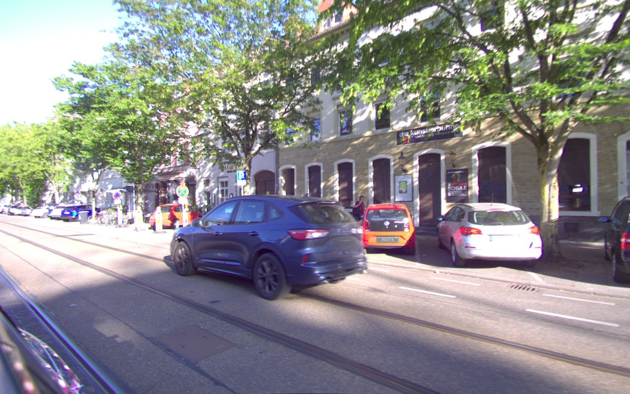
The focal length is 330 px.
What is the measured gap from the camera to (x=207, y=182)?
26.7 metres

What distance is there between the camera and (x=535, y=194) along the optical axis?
1203cm

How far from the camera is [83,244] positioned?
13829 mm

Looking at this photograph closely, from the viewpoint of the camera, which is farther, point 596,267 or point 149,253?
point 149,253

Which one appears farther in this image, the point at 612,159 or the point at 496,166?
the point at 496,166

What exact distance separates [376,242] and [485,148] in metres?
10.7

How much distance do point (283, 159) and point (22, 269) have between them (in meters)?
14.3

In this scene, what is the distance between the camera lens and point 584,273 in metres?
7.14

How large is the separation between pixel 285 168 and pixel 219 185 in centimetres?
763

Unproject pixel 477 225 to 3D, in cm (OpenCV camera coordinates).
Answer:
(376, 64, 734)

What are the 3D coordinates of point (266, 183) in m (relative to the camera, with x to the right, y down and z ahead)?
(-2.91, -0.82, 22.05)

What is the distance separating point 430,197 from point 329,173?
5.77 meters

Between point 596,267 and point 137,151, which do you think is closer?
point 596,267

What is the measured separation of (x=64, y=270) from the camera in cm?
790

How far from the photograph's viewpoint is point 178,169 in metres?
29.8

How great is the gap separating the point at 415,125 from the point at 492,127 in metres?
3.23

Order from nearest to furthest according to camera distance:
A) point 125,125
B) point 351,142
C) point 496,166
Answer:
point 496,166 → point 351,142 → point 125,125

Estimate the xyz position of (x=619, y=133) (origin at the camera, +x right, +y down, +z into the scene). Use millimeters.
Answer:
(9960, -1965, 10536)

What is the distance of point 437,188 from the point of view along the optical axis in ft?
47.7

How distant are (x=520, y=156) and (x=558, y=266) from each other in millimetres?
6014

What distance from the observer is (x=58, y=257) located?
10.2 m

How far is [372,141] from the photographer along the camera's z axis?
16.5m

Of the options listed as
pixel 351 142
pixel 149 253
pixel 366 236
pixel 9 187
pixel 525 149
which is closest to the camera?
pixel 366 236
